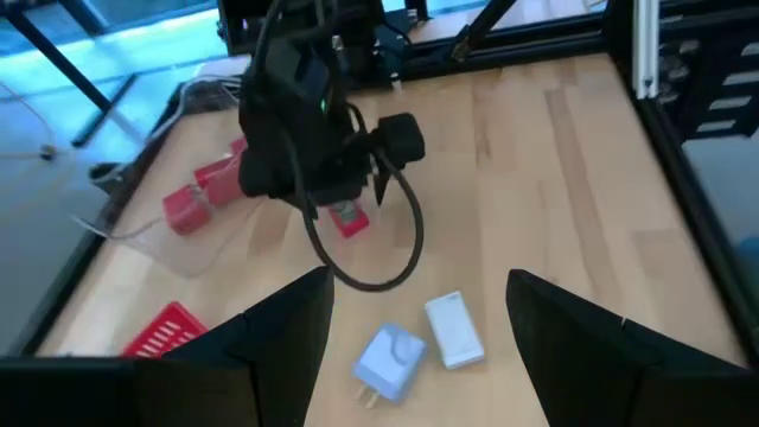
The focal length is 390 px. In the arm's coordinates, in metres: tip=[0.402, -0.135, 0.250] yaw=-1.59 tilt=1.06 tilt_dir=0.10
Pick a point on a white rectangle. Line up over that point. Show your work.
White rectangle: pixel (453, 329)
Going straight down, the gripper lands: below the picture
Gap right in the picture: about 0.004 m
Gap up in the picture: about 0.088 m
Picture right, in the arm's axes = (cos(yaw), sin(yaw)) = (cos(-1.59), sin(-1.59)) = (-0.019, -1.000)
Picture up, in the arm's axes = (-sin(yaw), cos(yaw)) = (1.000, -0.019)
Move = gap right * picture right + gap up * picture up = 0.004 * (-0.019, -1.000) + 0.088 * (1.000, -0.019) = (0.088, -0.006) m
Goal = tip + move = (0.402, -0.135) + (0.088, -0.006) = (0.490, -0.141) m
Distance to move = sqrt(0.088^2 + (-0.006)^2) = 0.088 m
Lined up to begin with (within 0.02 m)? 0.088 >= 0.02, so no
